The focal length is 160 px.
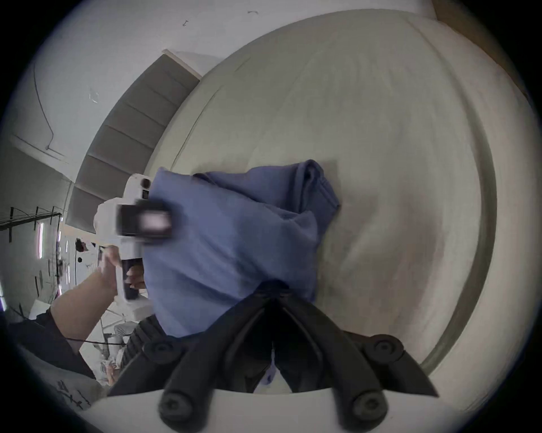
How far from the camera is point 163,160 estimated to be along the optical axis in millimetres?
389

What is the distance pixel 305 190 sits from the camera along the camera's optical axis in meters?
0.12

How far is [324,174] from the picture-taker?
0.11m

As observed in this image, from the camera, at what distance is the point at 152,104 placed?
56.7 cm

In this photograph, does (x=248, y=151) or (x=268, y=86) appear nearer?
(x=248, y=151)

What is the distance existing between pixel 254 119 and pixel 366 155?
14.5 cm

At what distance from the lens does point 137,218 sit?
4.86 inches

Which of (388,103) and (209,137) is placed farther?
(209,137)

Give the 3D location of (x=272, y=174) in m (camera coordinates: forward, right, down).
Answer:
(0.129, 0.001, -0.035)

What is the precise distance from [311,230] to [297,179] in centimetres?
4.1

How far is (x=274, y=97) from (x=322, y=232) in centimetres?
18.5

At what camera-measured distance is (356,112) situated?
10.8 cm

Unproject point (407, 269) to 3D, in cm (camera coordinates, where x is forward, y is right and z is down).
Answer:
(7.0, 8.2, 3.2)

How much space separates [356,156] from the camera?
103 millimetres

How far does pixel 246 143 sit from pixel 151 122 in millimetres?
850

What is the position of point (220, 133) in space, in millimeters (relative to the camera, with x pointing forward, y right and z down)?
(219, -78, -129)

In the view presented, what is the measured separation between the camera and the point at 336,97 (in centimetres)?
12.3

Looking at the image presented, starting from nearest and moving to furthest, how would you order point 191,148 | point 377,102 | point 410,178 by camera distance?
point 410,178 < point 377,102 < point 191,148

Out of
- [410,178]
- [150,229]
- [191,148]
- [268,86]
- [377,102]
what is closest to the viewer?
[410,178]

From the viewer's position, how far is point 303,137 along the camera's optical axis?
0.13 metres

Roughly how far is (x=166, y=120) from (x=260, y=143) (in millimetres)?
890

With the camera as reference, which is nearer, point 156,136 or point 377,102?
point 377,102
